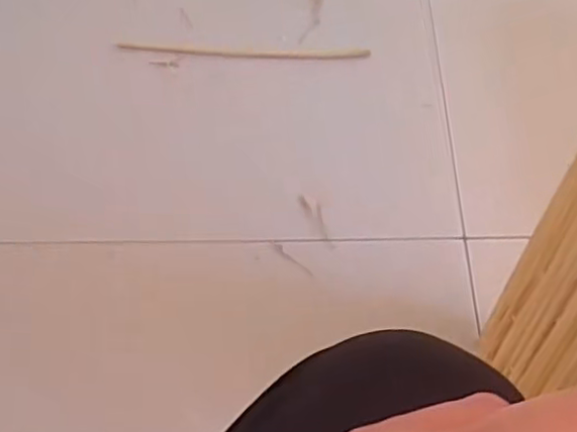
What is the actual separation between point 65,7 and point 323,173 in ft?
1.505

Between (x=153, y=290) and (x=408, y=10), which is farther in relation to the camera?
(x=408, y=10)

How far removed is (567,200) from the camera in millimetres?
519

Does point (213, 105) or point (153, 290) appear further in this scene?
point (213, 105)

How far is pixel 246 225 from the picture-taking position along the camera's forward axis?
76.2 cm

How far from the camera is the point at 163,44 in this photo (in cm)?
86.6

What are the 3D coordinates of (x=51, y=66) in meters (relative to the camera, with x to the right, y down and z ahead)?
(-0.304, -0.192, 0.838)

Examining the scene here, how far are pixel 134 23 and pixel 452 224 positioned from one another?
0.503 meters

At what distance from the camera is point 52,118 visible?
0.776 meters

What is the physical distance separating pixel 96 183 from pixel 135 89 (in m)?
0.143

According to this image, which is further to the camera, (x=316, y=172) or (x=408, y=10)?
(x=408, y=10)

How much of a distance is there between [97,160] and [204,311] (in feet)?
0.696

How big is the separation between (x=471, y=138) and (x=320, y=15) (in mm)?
268

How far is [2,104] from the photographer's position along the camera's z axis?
0.789 m

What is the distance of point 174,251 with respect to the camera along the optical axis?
743mm

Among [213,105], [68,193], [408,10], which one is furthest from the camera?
[408,10]

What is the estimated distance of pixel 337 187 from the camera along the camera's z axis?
0.787 m

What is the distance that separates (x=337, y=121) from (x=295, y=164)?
8.2cm

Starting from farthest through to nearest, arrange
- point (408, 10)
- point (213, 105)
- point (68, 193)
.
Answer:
point (408, 10) > point (213, 105) > point (68, 193)

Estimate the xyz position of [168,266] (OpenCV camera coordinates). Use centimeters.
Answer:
(-13.6, 5.8, 73.8)

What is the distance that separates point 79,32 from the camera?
2.902 feet

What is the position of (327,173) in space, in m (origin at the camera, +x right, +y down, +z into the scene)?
(0.048, -0.052, 0.792)

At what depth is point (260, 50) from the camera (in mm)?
865
